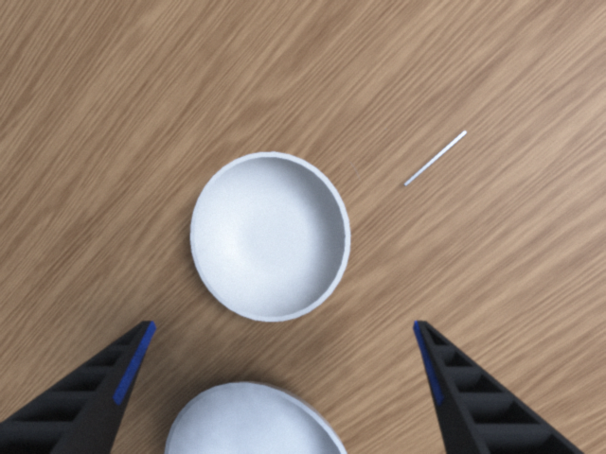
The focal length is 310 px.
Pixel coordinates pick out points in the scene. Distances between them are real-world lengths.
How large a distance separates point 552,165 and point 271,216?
17.5cm

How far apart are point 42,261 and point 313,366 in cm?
26.0

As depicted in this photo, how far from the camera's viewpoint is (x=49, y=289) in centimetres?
28.1

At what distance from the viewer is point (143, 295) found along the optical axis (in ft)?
0.838

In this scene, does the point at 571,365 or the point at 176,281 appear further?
the point at 176,281

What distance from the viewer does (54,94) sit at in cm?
27.3

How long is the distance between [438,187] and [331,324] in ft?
0.380

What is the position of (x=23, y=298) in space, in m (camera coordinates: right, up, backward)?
(-0.260, -0.066, -0.289)

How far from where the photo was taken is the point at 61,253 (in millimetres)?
276

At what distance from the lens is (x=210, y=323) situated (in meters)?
0.241

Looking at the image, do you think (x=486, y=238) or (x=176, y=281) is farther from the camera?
(x=176, y=281)

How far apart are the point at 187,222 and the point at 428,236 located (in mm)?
177

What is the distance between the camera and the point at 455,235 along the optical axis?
19.6cm

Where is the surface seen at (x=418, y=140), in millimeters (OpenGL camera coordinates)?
(74, 56, -200)

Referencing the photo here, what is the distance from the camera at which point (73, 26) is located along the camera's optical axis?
0.265 m

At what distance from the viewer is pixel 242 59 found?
0.228 meters
